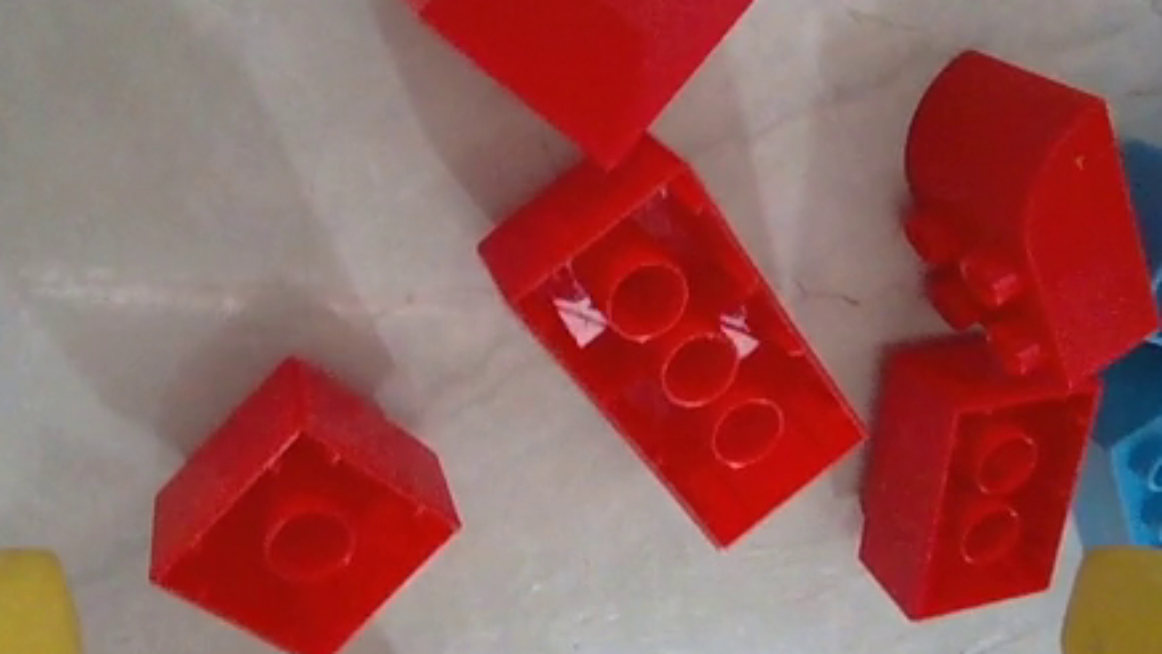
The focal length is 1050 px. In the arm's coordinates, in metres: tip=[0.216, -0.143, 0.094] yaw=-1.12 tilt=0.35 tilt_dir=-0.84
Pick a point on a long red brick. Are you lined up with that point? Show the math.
Long red brick: pixel (671, 344)
Going straight down, the gripper lands at: (399, 270)
Gap right in the image: about 0.035 m
Gap up in the image: about -0.008 m
Image right, in the arm's axes = (cos(yaw), sin(yaw)) = (cos(-1.12), sin(-1.12)) = (0.436, -0.900)
Image up, in the arm's axes = (-sin(yaw), cos(yaw)) = (0.900, 0.436)
Move = gap right * image right + gap up * image up = 0.035 * (0.436, -0.900) + (-0.008) * (0.900, 0.436) = (0.008, -0.035) m
Goal = tip + move = (0.216, -0.143) + (0.008, -0.035) = (0.224, -0.178) m
Distance to move = sqrt(0.008^2 + (-0.035)^2) = 0.036 m
Lined up (within 0.02 m)? 0.036 >= 0.02, so no
